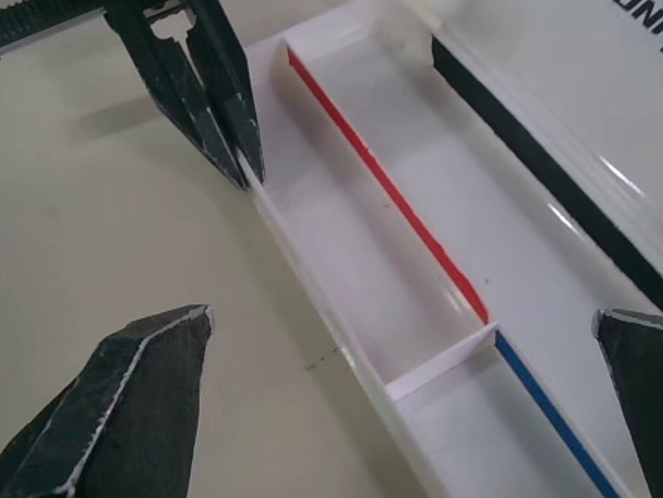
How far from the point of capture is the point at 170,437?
8.1 cm

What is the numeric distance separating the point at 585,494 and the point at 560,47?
0.14 m

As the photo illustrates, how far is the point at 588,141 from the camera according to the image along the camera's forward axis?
0.19 m

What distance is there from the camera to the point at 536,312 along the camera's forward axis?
17.7 cm

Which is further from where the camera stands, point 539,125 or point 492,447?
point 539,125

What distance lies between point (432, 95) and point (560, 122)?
0.164ft

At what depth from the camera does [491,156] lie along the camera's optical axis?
0.20 metres

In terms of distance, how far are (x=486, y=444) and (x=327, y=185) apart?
3.97 inches

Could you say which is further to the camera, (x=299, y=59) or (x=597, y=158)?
(x=299, y=59)

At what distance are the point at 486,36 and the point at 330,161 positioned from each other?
7.3 cm

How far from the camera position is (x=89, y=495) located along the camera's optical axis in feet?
0.20

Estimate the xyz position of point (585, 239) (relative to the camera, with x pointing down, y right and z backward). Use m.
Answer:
(-0.003, 0.081, -0.186)

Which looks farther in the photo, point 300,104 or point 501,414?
point 300,104

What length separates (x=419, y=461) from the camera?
0.16 metres

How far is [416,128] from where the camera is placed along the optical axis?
0.22 meters

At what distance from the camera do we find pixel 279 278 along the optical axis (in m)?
0.19

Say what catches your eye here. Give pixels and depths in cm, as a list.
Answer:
- shallow tray (383, 186): 20.3 cm

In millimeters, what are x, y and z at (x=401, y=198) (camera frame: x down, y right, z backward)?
(-16, 23, -196)
